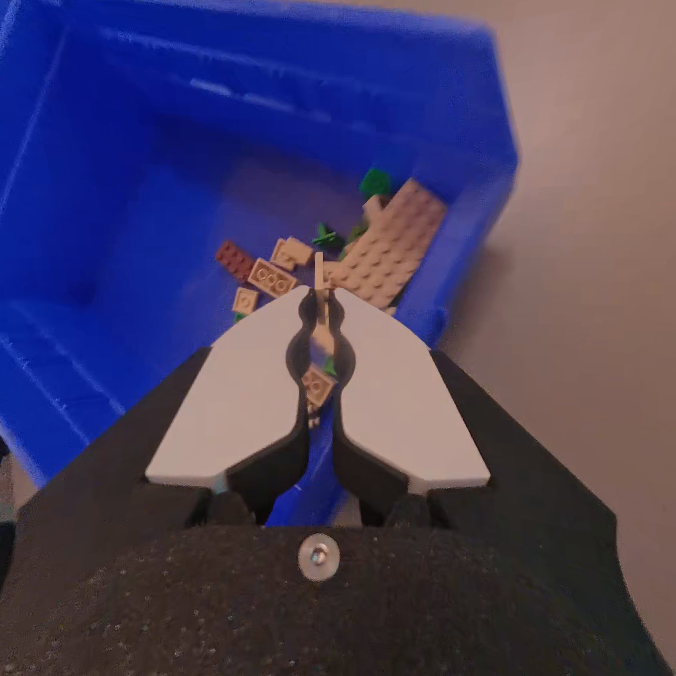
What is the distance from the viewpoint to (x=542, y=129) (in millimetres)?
172

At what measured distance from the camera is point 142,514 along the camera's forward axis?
0.06 meters

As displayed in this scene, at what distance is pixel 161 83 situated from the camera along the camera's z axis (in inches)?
8.43

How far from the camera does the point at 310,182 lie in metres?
0.22

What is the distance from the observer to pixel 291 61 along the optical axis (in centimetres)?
13.2

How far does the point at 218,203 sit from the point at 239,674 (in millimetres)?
260

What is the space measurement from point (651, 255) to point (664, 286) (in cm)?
1.4

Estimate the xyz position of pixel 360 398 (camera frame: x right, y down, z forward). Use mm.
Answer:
(5, 13, 81)

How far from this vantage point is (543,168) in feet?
0.56

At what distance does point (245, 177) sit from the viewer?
239mm

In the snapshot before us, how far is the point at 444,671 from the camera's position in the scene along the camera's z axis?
0.140 ft

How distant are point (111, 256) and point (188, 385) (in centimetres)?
27.7

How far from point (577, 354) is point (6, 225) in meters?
0.36

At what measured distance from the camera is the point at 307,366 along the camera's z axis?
10.9 centimetres

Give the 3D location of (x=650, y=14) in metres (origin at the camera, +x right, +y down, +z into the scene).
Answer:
(0.143, -0.149, 0.157)

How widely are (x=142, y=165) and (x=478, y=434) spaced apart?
0.33 m

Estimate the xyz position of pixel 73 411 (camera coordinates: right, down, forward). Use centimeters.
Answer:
(-14.7, 4.0, 18.9)

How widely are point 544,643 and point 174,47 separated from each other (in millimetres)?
246
